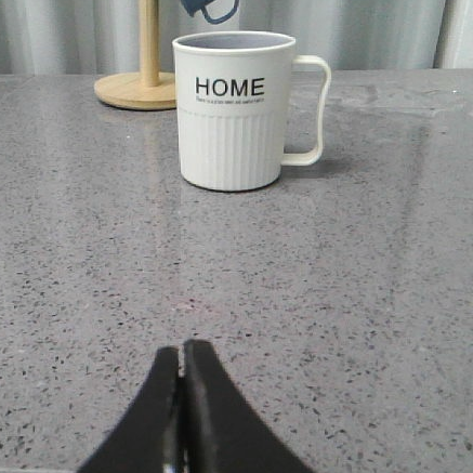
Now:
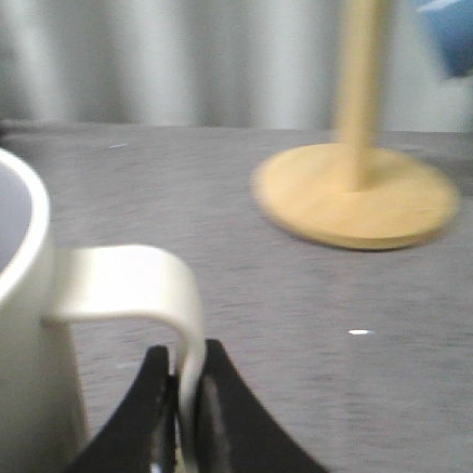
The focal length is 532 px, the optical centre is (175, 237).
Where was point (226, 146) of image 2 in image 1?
[81, 80]
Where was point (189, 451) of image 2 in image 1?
on the gripper
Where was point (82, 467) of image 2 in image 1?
on the gripper
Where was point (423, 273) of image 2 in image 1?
hidden
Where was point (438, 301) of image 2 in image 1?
hidden
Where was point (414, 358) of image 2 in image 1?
[162, 135]
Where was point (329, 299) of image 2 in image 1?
[126, 123]
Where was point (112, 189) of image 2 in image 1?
[2, 98]
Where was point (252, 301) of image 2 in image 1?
[84, 126]
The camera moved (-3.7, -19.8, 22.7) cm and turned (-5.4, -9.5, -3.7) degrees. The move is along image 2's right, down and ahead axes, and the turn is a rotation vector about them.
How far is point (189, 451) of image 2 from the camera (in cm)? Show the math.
In image 1: it moves with the camera, so can't triangulate
Estimated depth ≈ 10.5 cm
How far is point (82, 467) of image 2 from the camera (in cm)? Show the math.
In image 1: it moves with the camera, so can't triangulate
Estimated depth ≈ 7.1 cm
